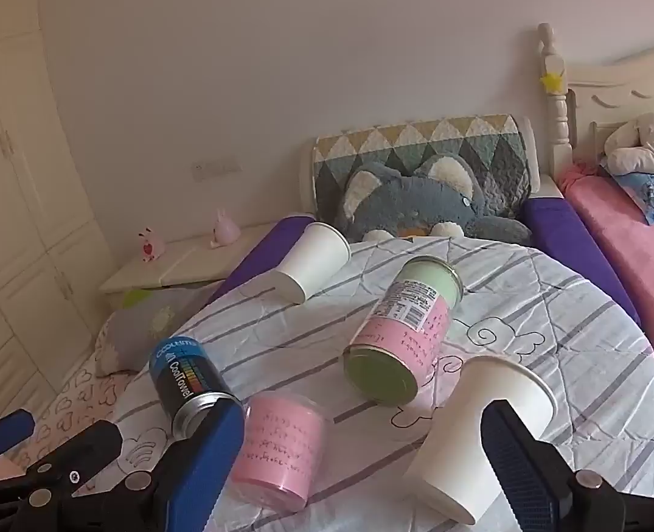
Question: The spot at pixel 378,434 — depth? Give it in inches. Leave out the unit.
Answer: 10.5

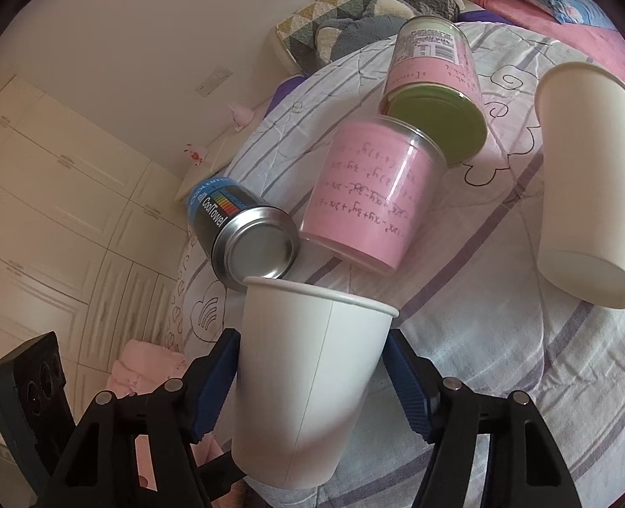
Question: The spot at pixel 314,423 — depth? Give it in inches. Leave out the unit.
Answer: 3.2

